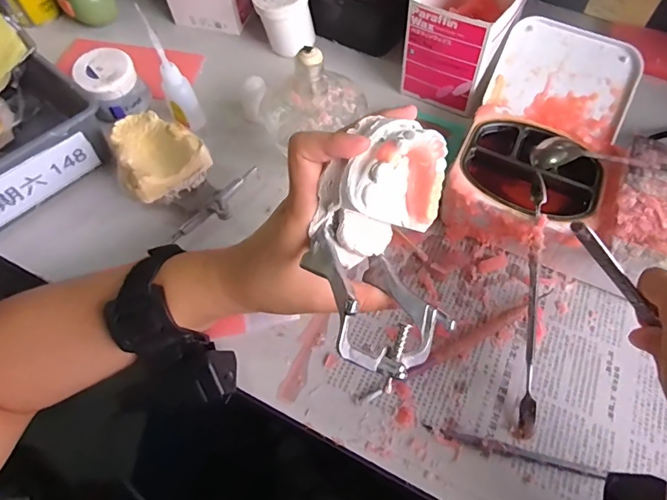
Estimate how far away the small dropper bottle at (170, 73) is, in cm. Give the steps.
Edges: (138, 5), (191, 130)
Actual size ≈ 12.1 cm
Apparent size = sqrt((191 - 138)^2 + (130 - 5)^2) = 136 px
Focal length ≈ 440 px
Depth = focal length * actual size / apparent size = 440 * 12.1 / 136 = 39.1 cm
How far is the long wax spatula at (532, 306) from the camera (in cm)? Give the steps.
Edges: (542, 176), (524, 439)
Actual size ≈ 19.2 cm
Apparent size = sqrt((542 - 524)^2 + (439 - 176)^2) = 264 px
Depth = focal length * actual size / apparent size = 440 * 19.2 / 264 = 32.0 cm
